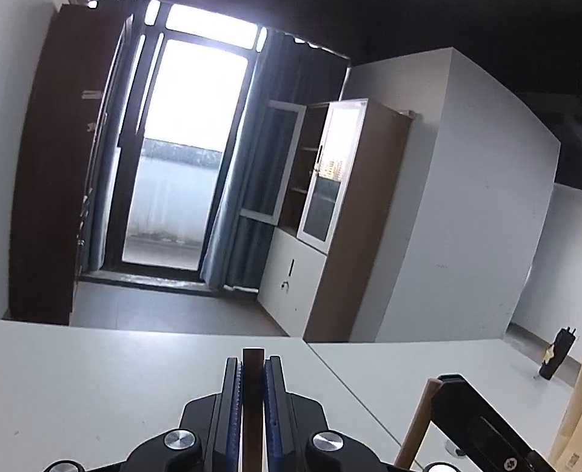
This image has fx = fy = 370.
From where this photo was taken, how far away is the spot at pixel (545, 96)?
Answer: About 242.0 cm.
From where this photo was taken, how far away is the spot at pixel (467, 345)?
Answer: About 138.9 cm.
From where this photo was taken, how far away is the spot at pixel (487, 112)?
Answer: About 237.5 cm.
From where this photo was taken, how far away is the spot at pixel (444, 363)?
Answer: About 114.1 cm.
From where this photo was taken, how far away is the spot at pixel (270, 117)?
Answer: About 311.8 cm.
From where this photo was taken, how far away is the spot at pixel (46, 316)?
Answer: About 197.8 cm.
